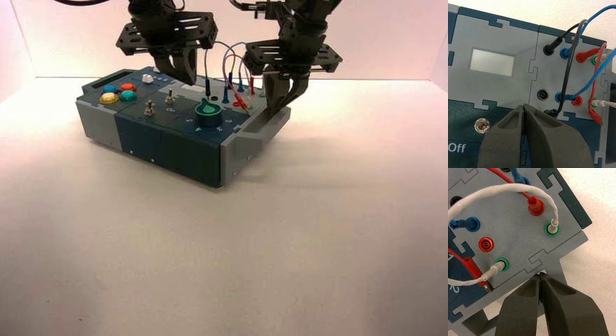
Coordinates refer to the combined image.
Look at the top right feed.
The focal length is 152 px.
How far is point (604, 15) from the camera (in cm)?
28.9
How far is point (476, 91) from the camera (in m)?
0.167
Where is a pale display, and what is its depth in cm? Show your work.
Location: (492, 62)
Edges: (471, 59), (513, 66)
Apparent size = sqrt((513 - 471)**2 + (66 - 59)**2) = 43 px
True size ~ 4.8 cm
Distance from the camera = focal length * true size / apparent size = 152 * 4.8 / 43 = 17.0 cm
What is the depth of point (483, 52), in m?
0.173
